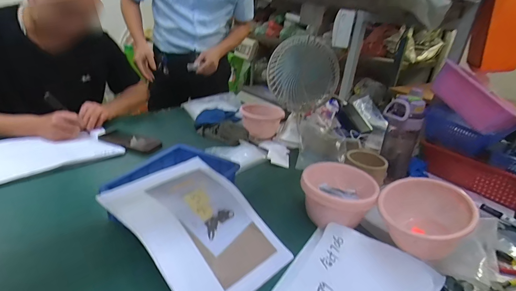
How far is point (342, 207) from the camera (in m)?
0.571
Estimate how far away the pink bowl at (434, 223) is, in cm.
54.0
